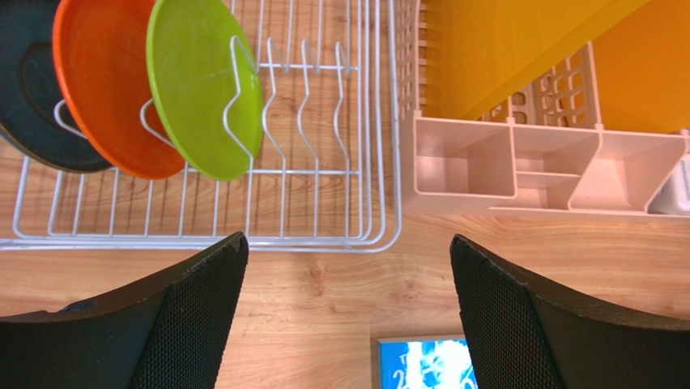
Input: To centre the black plate at [31, 131], which direction would be counterproductive to pan, left or right?
Output: right
Input: To set a sponge in the same half of the image as the part of the peach organizer at [530, 161], should the robot put it in the right or left half?
Output: right
